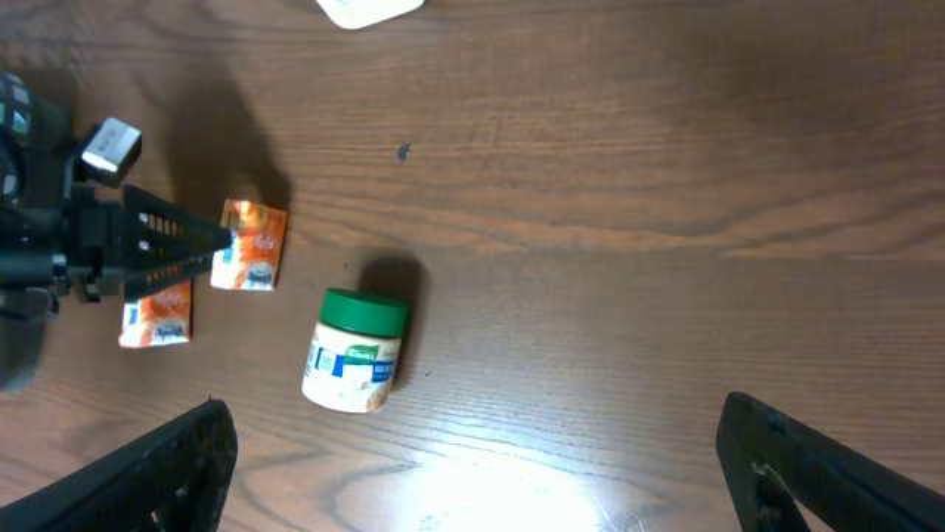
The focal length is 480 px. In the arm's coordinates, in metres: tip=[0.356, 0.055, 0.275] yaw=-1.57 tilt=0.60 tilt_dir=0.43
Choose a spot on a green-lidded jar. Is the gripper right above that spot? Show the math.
Green-lidded jar: pixel (362, 318)
Where the gripper would land: (571, 349)
Offset right in the picture ≈ -0.144 m
Offset up in the picture ≈ 0.023 m
Picture right, in the arm's axes = (cos(yaw), sin(yaw)) = (cos(-1.57), sin(-1.57)) = (0.001, -1.000)
Picture up, in the arm's axes = (-sin(yaw), cos(yaw)) = (1.000, 0.001)
Move = offset right × picture right + offset up × picture up = -0.144 × (0.001, -1.000) + 0.023 × (1.000, 0.001) = (0.023, 0.144) m
Target = tip + move = (0.356, 0.055) + (0.023, 0.144) = (0.379, 0.199) m
Distance to move = √(0.023² + 0.144²) = 0.146 m
Lined up (within 0.02 m)? 0.146 ≥ 0.02, so no
